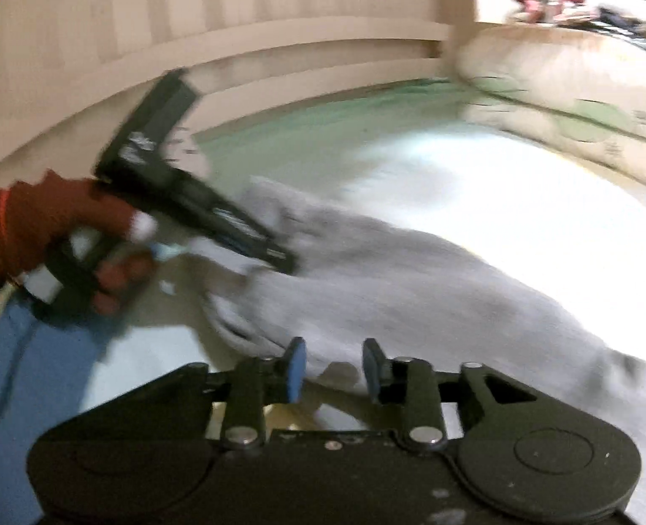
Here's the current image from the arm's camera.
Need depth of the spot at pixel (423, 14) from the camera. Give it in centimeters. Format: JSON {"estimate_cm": 83.5}
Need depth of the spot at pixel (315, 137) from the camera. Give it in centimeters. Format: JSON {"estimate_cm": 67.2}
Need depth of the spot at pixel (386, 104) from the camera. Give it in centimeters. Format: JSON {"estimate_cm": 82.1}
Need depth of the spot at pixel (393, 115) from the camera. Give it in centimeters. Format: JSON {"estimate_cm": 72.9}
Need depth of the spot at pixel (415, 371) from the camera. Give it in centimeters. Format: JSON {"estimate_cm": 8.6}
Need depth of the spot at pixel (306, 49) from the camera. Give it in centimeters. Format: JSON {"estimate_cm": 71.5}
